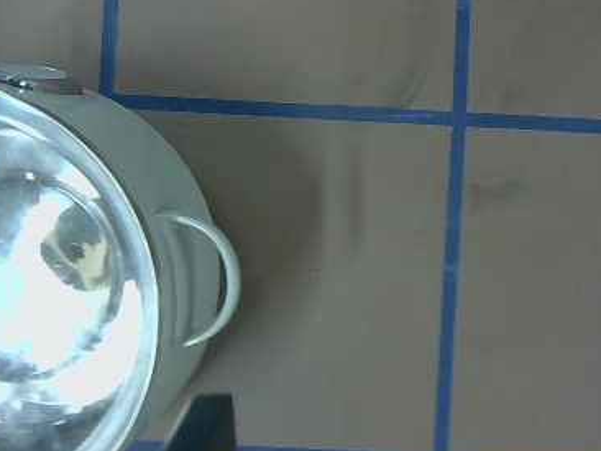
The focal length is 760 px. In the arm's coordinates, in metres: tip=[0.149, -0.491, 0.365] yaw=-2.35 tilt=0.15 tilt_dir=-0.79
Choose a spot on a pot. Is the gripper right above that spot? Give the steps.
Pot: at (56, 259)
Spot straight below the gripper: (424, 236)
Offset right in the picture ≈ -0.225 m
Offset up in the picture ≈ -0.006 m
Picture right, in the arm's axes = (cos(yaw), sin(yaw)) = (cos(-2.35), sin(-2.35)) = (-0.703, -0.711)
Picture up, in the arm's axes = (-sin(yaw), cos(yaw)) = (0.711, -0.703)
Move = offset right · picture right + offset up · picture up = -0.225 · (-0.703, -0.711) + (-0.006) · (0.711, -0.703) = (0.154, 0.164) m
New position = tip + move = (0.149, -0.491) + (0.154, 0.164) = (0.303, -0.327) m
Length of the move = √(0.154² + 0.164²) = 0.225 m
Lined up (within 0.02 m)? 0.225 ≥ 0.02, so no
